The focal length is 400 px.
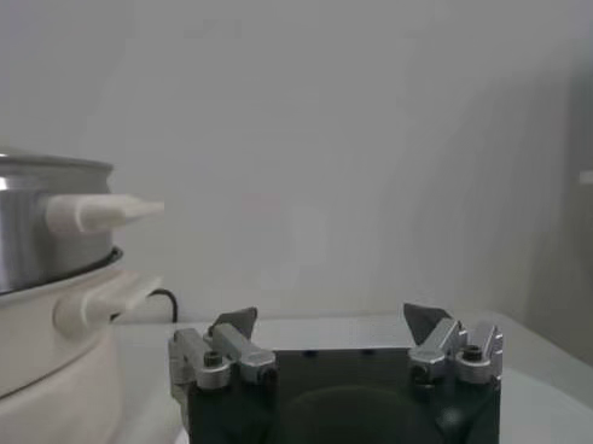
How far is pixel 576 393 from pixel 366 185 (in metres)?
0.368

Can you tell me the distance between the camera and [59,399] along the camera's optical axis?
0.255 meters

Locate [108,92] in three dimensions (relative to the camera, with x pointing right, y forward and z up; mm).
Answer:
(-266, 583, 184)

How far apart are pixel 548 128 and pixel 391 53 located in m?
0.277

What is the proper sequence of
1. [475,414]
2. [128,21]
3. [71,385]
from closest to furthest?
[475,414] → [71,385] → [128,21]

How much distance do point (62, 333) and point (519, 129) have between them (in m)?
0.644

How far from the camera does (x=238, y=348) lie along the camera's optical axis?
159mm

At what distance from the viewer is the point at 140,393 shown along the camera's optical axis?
400 mm

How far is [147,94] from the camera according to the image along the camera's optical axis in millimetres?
584

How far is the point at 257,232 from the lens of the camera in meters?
0.607

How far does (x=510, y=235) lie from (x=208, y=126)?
49.8cm

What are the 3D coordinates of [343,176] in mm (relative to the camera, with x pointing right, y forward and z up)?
(72, 603, 68)

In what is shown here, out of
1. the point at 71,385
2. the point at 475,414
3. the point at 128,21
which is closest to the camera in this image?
the point at 475,414

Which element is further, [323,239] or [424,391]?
[323,239]

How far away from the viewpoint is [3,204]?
0.732 ft

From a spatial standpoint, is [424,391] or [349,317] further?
[349,317]

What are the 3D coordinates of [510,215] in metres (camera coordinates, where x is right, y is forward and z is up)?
(0.342, 0.613, 0.011)

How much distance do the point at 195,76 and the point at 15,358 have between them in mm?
454

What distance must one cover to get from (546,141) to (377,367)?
611mm

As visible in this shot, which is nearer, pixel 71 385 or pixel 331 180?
pixel 71 385

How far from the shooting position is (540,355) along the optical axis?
453mm

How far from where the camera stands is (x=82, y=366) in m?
0.275

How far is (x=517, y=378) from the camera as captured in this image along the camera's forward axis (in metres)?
0.393
